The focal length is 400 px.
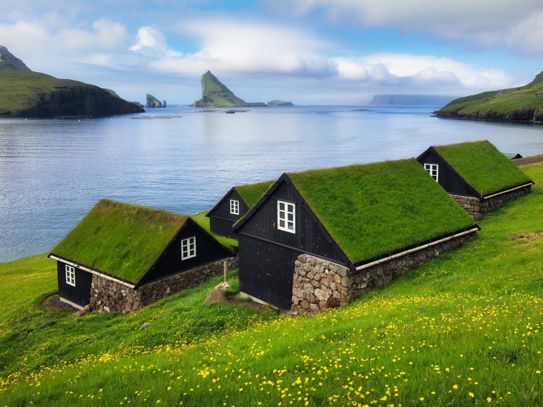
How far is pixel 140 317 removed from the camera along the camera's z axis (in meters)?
24.6

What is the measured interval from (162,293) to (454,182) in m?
28.1

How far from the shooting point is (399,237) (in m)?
23.2

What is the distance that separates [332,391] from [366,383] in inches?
30.3

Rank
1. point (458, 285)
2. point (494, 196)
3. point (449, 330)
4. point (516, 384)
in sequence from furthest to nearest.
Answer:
point (494, 196) → point (458, 285) → point (449, 330) → point (516, 384)

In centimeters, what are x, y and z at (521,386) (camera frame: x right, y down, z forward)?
(456, 334, 713)

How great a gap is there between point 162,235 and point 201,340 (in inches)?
523

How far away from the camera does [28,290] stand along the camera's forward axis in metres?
37.2

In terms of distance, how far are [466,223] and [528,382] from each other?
21.7m

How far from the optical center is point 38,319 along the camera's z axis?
28.1m

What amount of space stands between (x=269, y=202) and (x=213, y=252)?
10.4 metres

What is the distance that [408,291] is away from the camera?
2000 cm

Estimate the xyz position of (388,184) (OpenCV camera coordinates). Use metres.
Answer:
(8.02, -1.28, 27.09)

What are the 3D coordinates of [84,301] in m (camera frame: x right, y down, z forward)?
(-14.78, 7.71, 31.77)

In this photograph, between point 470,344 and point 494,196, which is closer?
point 470,344

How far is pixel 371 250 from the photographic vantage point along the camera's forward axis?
21478 millimetres

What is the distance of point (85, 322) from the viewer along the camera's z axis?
85.1 ft

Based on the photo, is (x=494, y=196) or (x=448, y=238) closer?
(x=448, y=238)

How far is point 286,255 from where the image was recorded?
23.7 meters

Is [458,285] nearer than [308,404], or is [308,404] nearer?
[308,404]

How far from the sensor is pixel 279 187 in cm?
2343

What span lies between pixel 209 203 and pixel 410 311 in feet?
213

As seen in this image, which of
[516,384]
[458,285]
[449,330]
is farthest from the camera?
[458,285]
